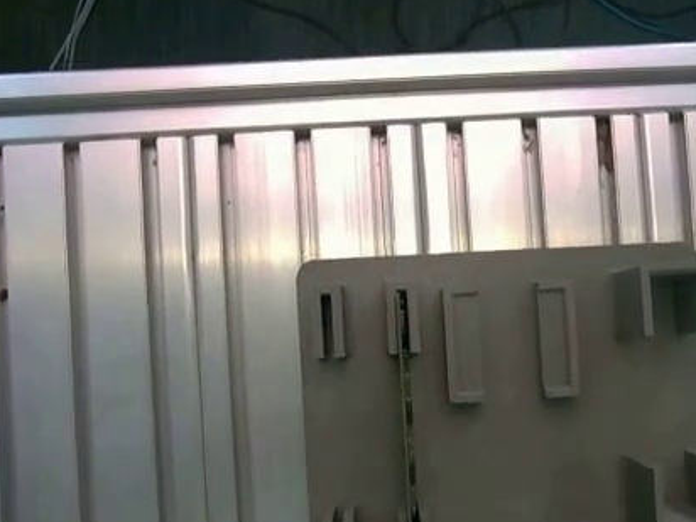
which nearer point 534,225 or point 554,44 = point 534,225
the grey fixture plate located at 600,424 camera depth = 13 inches
point 227,489 / the grey fixture plate located at 600,424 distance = 8 inches
lens-to-point 436,433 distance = 13 inches
range to point 227,489 = 13 inches
point 210,220 distance to camera = 14 inches
point 333,441 camera distance = 13 inches
